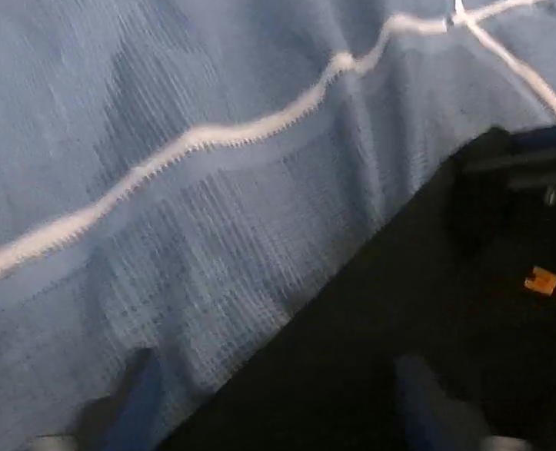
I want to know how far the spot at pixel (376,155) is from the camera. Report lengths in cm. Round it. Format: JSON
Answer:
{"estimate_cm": 16}
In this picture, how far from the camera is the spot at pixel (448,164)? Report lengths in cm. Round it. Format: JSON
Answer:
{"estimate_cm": 15}
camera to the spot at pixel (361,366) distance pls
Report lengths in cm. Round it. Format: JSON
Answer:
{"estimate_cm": 11}
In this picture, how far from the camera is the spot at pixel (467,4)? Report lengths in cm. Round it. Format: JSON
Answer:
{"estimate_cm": 22}
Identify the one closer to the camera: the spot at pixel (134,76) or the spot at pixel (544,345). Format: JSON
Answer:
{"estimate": "spot at pixel (544,345)"}
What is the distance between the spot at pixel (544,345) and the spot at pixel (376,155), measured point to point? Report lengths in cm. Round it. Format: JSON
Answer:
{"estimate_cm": 8}
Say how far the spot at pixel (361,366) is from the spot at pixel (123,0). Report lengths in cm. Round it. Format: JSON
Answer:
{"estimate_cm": 16}
